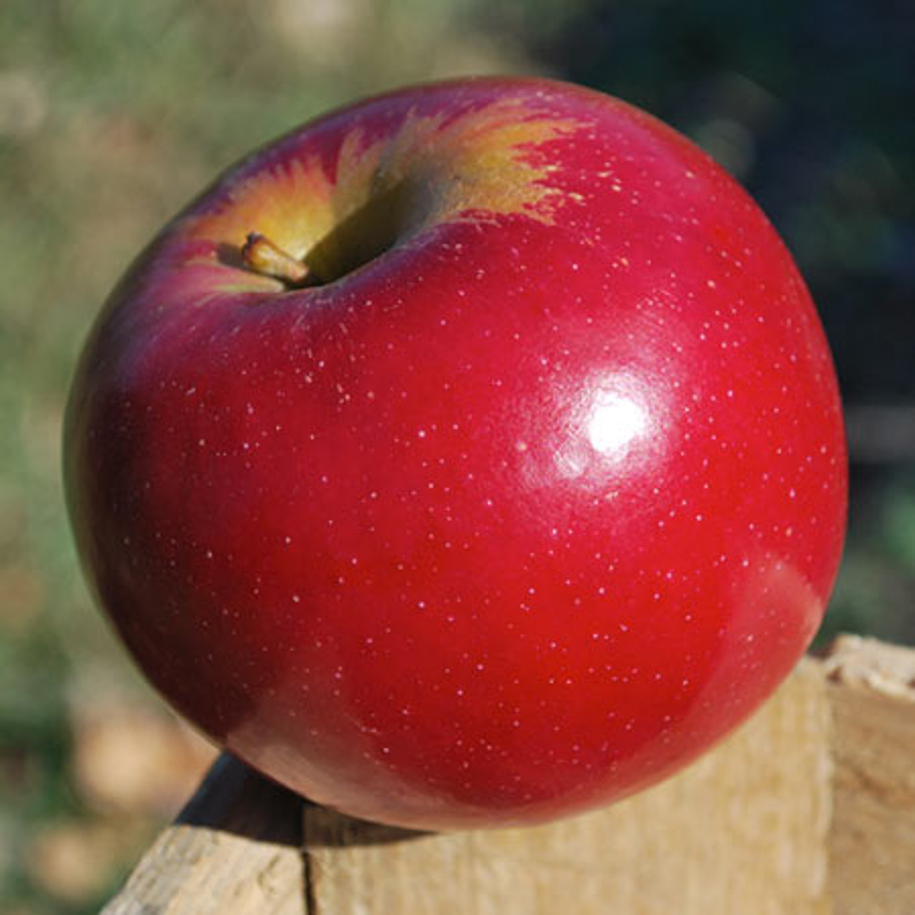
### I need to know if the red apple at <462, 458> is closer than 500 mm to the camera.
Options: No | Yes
Yes

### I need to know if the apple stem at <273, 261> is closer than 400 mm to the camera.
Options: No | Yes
Yes

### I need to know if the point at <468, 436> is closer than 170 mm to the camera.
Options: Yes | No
No

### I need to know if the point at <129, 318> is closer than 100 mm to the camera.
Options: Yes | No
No

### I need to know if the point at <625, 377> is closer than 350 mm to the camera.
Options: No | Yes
Yes

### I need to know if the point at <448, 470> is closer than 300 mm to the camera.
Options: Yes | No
Yes

